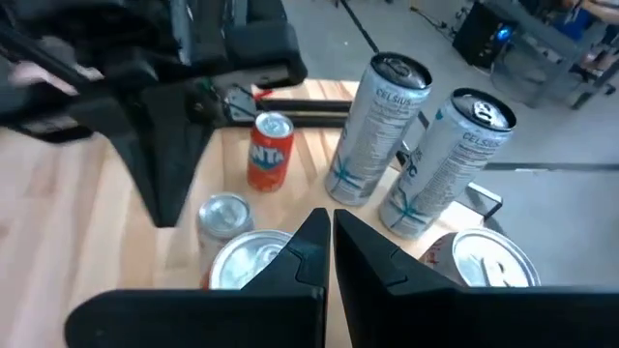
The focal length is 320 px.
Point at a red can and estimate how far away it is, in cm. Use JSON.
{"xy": [272, 131], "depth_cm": 44.7}
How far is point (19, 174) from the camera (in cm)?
45.7
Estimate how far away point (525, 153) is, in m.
2.216
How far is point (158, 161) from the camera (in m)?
0.175
